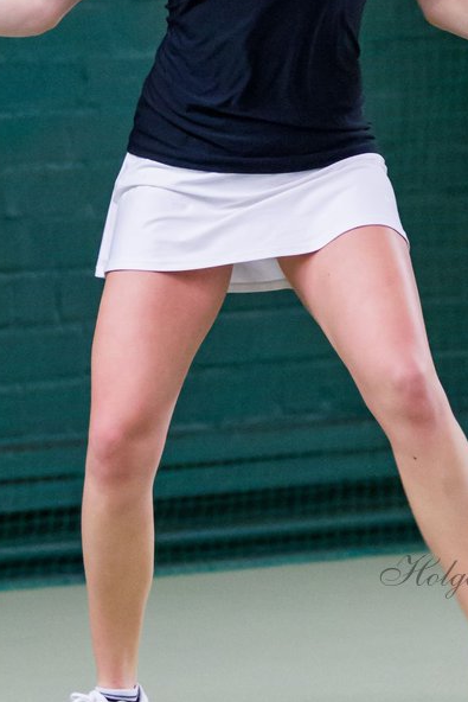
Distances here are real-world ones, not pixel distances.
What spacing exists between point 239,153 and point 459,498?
1.92 ft

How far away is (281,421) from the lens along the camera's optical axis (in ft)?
35.7

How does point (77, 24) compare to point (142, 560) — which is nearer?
point (142, 560)

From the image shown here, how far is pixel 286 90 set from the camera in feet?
18.9

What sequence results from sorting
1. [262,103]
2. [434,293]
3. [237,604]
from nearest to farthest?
[262,103] < [237,604] < [434,293]

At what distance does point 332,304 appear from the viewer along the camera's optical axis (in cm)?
578

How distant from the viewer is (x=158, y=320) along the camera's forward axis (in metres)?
5.80

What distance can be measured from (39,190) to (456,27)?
4.56 meters

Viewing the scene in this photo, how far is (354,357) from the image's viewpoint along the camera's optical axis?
572cm

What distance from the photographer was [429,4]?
20.2 feet

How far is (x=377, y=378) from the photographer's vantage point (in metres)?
5.66

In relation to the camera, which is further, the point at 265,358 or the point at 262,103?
the point at 265,358

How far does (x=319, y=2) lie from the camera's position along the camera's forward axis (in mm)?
5758

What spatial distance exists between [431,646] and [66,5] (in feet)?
7.70

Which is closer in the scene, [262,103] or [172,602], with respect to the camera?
[262,103]

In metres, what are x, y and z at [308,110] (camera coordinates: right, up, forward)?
(0.11, 0.35, 5.81)

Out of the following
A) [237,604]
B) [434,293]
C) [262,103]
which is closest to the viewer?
[262,103]

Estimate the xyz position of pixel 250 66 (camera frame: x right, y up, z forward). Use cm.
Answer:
(2, 41, 575)

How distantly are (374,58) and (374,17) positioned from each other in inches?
4.7

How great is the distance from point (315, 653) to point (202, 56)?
2.43 m

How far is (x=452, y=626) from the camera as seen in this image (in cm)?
835

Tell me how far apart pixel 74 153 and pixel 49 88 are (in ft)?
0.61

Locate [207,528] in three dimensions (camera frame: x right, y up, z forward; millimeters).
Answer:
(-69, -465, 10597)
